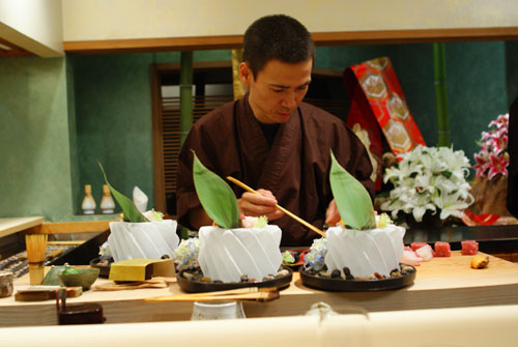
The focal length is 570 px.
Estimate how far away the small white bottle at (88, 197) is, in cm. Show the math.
Edges: (88, 184), (88, 214)
Actual span: about 23.0 cm
Span in pixels = 214 - 184 = 30 px
Depth = focal length * actual span / span in pixels = 570 * 23.0 / 30 = 437.0 cm
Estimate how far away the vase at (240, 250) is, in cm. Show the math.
Edges: (198, 255), (282, 255)
Actual span: about 17.7 cm
Span in pixels = 282 - 198 = 84 px
Depth = focal length * actual span / span in pixels = 570 * 17.7 / 84 = 120.1 cm
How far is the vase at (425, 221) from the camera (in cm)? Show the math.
Edges: (406, 222), (442, 220)
Actual span: about 19.9 cm
Span in pixels = sqrt((442 - 406)^2 + (222 - 220)^2) = 36 px
Depth = focal length * actual span / span in pixels = 570 * 19.9 / 36 = 315.1 cm
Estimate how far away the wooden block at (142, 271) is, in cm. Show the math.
Edges: (109, 272), (174, 268)
Actual span: about 15.1 cm
Span in pixels = sqrt((174 - 109)^2 + (272 - 268)^2) = 65 px
Depth = focal length * actual span / span in pixels = 570 * 15.1 / 65 = 132.4 cm
